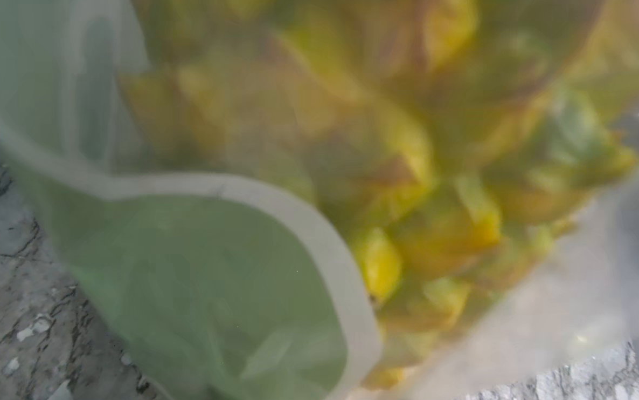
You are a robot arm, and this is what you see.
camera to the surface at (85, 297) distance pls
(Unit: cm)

about 12.9 centimetres

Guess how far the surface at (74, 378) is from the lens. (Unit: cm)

about 11.7 centimetres

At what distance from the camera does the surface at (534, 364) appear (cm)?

about 19.9 centimetres

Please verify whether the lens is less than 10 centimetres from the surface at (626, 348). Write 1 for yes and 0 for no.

0

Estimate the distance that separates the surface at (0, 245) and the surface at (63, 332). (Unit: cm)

about 4.0 centimetres

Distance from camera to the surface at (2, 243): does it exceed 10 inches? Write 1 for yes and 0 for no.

0

